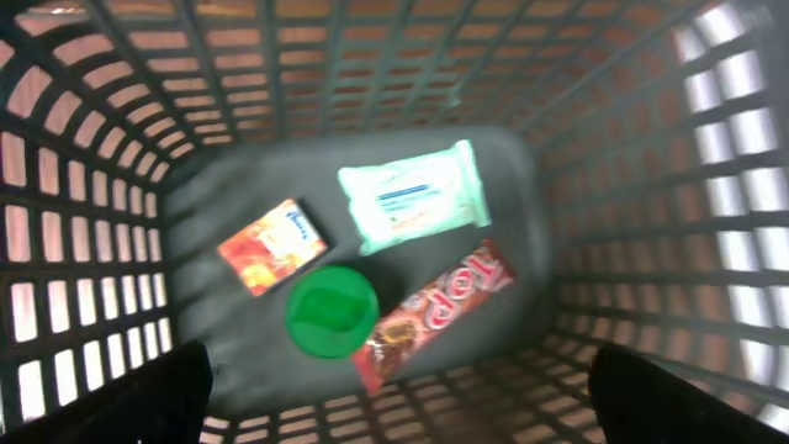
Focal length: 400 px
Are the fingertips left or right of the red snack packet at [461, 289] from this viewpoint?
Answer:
Left.
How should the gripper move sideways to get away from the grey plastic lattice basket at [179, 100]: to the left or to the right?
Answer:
Right.
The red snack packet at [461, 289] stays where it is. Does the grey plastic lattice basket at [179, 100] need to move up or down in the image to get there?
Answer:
Down.
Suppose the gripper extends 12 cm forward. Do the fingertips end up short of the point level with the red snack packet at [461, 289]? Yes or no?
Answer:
Yes.
